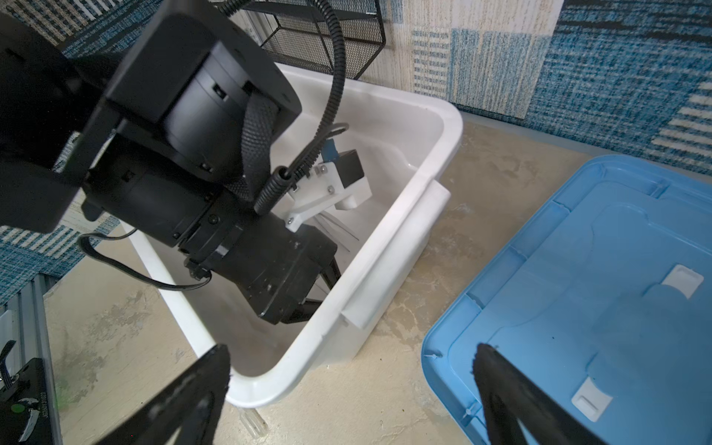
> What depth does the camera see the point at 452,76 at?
About 42 cm
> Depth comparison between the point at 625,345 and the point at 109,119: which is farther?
The point at 625,345
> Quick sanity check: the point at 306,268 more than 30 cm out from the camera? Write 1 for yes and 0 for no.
0
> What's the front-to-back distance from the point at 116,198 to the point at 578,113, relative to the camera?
About 21 cm
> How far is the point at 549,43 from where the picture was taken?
About 31 cm
